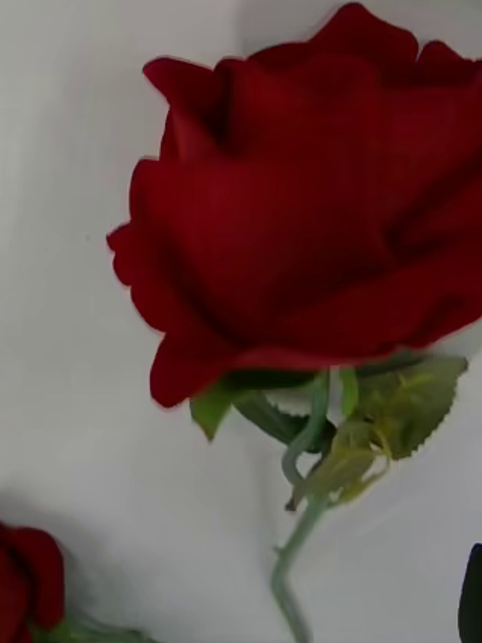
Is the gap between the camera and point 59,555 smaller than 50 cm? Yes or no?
yes

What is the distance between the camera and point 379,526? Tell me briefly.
The distance from the camera to point 379,526 is 24.9 cm.

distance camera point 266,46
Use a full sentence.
From where the picture was taken, point 266,46 is about 13.0 cm away.

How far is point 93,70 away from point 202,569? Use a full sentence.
The real-world distance between point 93,70 and point 202,569 is approximately 23.5 cm.

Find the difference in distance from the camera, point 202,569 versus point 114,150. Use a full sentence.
The distance from the camera to point 202,569 minus the distance to point 114,150 comes out to 14.0 cm.

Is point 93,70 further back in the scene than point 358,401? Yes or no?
no

